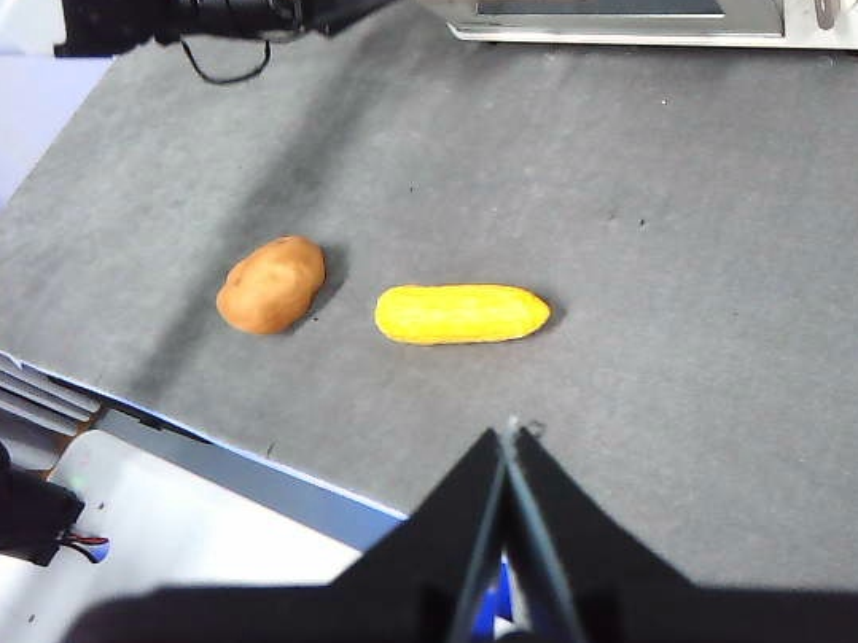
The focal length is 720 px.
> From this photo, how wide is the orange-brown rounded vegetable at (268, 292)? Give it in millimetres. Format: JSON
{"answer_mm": 91}
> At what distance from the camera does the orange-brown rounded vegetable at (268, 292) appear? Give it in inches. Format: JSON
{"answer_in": 22.4}
